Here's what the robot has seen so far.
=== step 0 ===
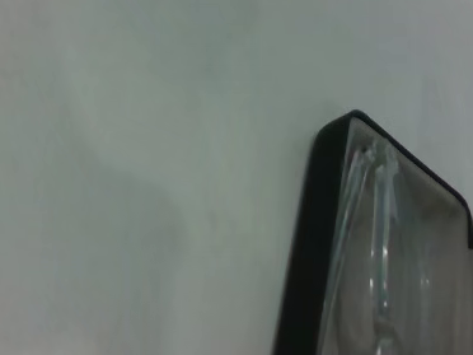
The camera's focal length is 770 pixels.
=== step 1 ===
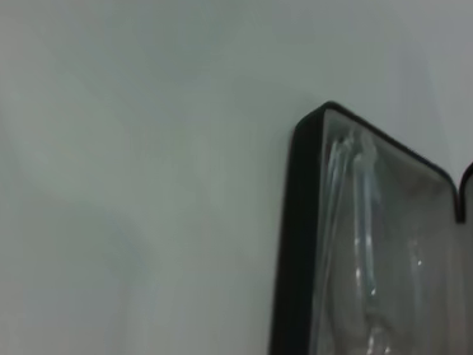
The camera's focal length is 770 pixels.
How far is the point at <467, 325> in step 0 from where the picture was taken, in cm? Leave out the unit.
24.6
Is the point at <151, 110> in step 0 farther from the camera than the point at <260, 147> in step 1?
No.
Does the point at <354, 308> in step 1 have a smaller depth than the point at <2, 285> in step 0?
No.
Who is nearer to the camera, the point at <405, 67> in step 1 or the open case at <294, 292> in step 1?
open case at <294, 292> in step 1
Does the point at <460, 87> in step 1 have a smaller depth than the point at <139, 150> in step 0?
No.
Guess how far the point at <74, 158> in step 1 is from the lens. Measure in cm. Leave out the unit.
19.3
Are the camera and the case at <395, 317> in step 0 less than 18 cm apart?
No.
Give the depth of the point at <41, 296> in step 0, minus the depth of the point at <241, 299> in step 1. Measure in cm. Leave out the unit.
-4.9
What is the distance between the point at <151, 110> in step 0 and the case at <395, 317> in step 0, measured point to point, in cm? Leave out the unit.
9.3
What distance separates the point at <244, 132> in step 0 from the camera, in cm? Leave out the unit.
22.8
